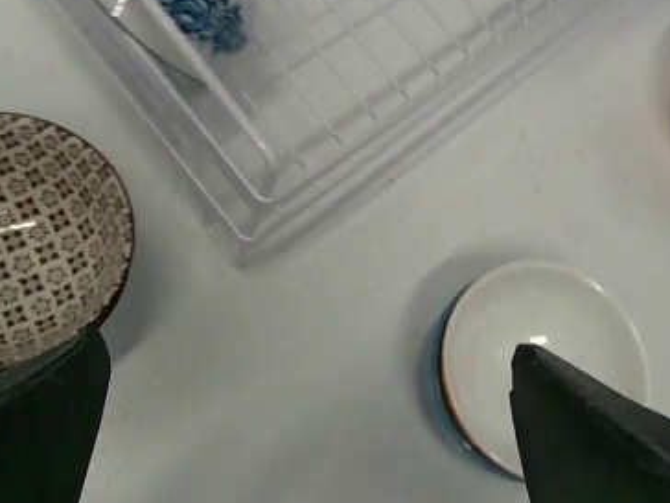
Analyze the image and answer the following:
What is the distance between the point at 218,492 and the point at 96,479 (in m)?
0.061

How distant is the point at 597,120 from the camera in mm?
506

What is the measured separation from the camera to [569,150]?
0.493 meters

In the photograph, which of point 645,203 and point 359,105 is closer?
point 359,105

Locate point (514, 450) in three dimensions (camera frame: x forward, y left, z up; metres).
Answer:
(0.391, -0.098, -0.109)

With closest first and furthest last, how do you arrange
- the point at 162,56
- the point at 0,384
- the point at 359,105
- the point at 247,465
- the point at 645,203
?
the point at 0,384, the point at 162,56, the point at 247,465, the point at 359,105, the point at 645,203

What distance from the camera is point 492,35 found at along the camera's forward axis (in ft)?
1.655

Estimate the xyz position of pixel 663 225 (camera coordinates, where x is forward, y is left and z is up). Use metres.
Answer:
(0.495, -0.226, 0.018)

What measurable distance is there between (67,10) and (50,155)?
0.135 meters

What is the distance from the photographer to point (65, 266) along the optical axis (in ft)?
1.163

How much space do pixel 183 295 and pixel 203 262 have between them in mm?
22

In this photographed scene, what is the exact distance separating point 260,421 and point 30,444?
280 mm

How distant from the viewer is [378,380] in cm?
41.0

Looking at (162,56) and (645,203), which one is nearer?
(162,56)

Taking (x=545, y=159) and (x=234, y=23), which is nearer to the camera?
(x=234, y=23)

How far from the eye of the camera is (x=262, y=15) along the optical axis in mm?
462

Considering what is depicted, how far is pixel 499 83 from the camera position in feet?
1.621

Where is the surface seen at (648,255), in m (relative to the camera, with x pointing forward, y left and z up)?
(0.484, -0.212, -0.003)

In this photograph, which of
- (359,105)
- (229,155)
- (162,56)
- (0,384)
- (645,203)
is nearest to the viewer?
(0,384)

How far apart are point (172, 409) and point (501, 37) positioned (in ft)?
1.073

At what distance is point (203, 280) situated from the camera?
0.401 meters

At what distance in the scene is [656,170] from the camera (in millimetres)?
507
